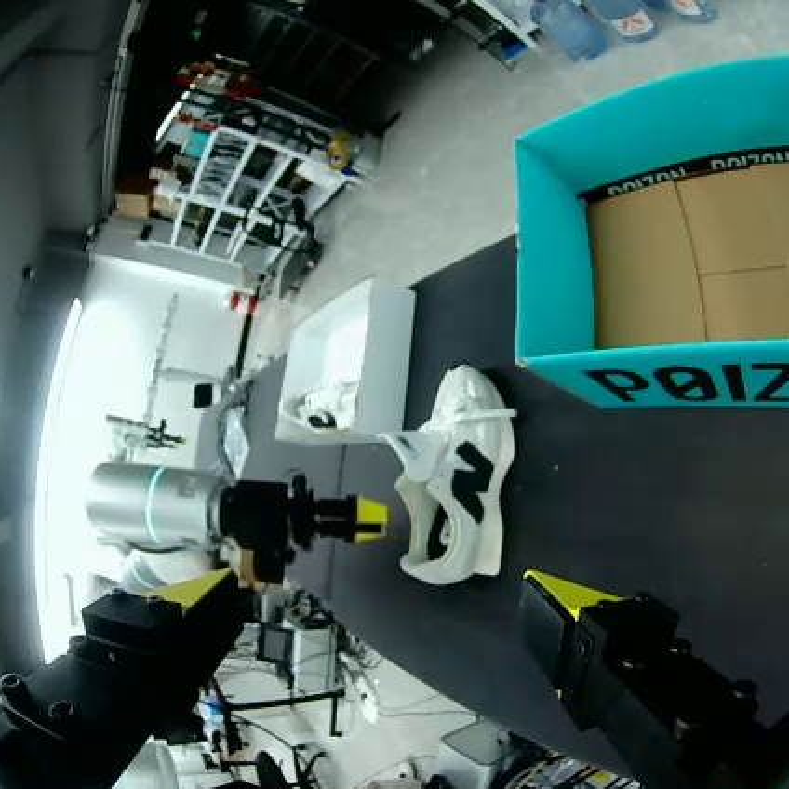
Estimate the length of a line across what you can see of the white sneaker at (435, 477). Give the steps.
Real span: about 14.2 cm
Opposite edges: (396, 483), (508, 467)
Span in the image = sqrt((508 - 396)^2 + (483 - 467)^2) = 113 px
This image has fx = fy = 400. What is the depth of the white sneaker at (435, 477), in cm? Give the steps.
Depth = focal length * real span / span in the image = 400 * 14.2 / 113 = 50.3 cm
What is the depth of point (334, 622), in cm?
206.0
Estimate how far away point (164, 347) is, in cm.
368.9
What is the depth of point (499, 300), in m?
0.543
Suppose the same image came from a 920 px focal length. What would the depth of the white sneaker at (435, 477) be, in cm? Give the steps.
Depth = focal length * real span / span in the image = 920 * 14.2 / 113 = 115.6 cm
